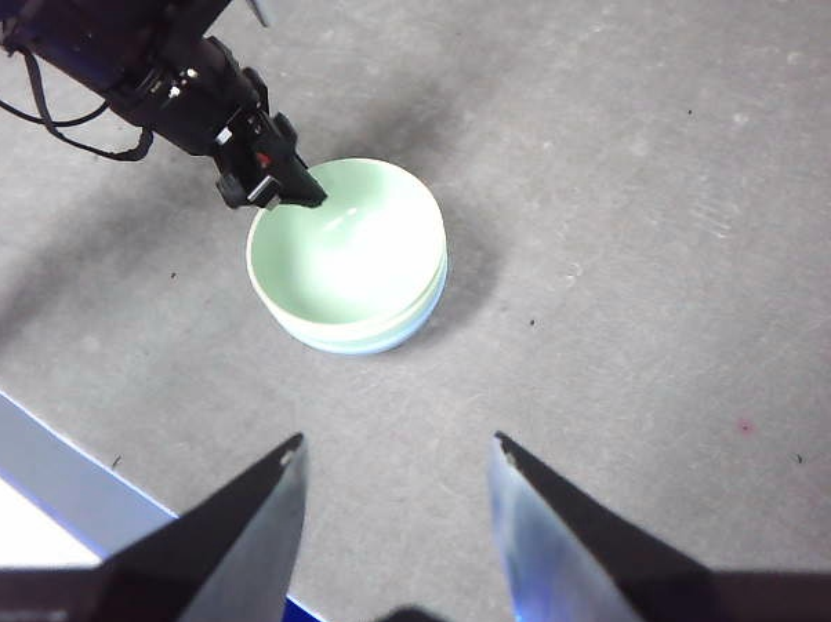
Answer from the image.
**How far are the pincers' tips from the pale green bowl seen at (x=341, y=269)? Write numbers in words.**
Fourteen inches

